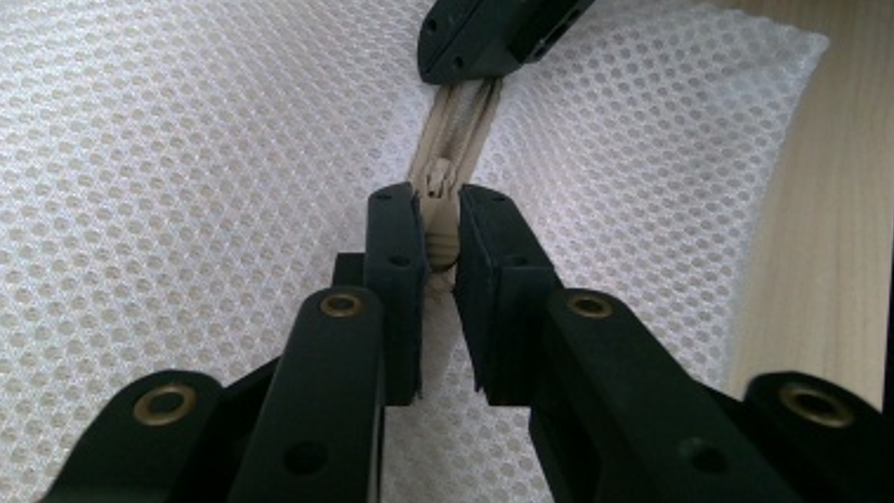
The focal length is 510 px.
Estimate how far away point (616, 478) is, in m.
0.046
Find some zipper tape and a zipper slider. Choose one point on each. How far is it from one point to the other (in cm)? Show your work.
Zipper tape: pixel (456, 123), depth ≈ 12.5 cm
Zipper slider: pixel (439, 197), depth ≈ 10.7 cm
Offset in the image plane ≈ 2.0 cm
Depth offset = 12.5 - 10.7 = 1.8 cm
Distance = sqrt(offset in the image plane^2 + depth offset^2) = sqrt(2.0^2 + 1.8^2) = 2.7 cm
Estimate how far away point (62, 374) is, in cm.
10.3
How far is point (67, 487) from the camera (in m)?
0.044
